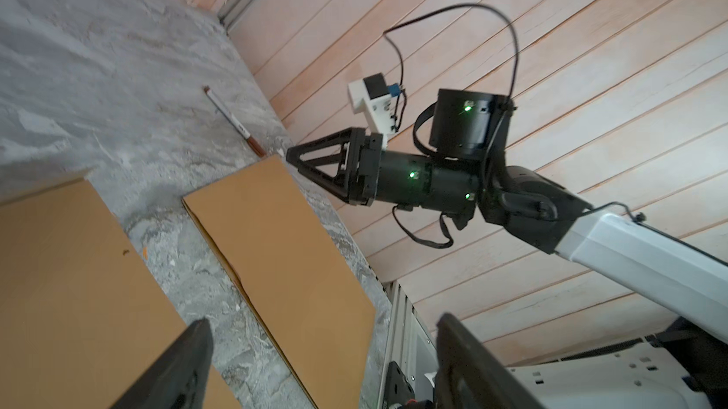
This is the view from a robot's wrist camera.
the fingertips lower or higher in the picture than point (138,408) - higher
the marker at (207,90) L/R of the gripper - left
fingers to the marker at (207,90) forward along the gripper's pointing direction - 40cm
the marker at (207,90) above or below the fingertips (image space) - above
